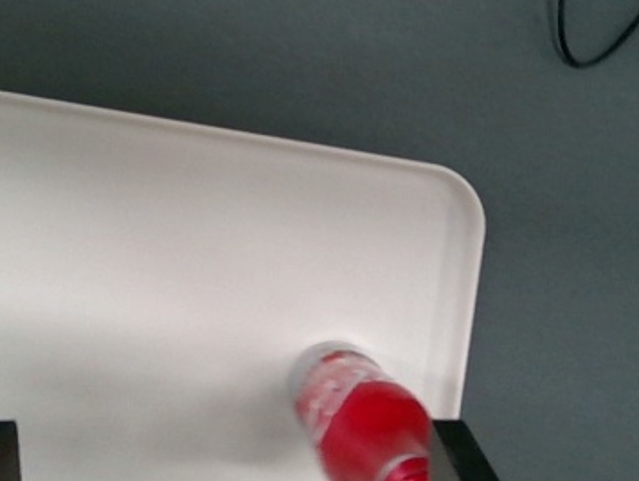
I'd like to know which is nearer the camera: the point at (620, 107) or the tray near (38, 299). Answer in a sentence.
I'd say the tray near (38, 299).
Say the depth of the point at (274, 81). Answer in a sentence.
That's 39.4 centimeters.
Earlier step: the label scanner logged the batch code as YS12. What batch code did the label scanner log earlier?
YS12
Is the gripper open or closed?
The gripper is open, with its fingers spread wide apart.
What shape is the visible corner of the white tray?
The visible corner of the white tray is rounded.
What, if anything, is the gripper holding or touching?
A red bottle is right beside one gripper finger, but it isn't clear whether they are touching.
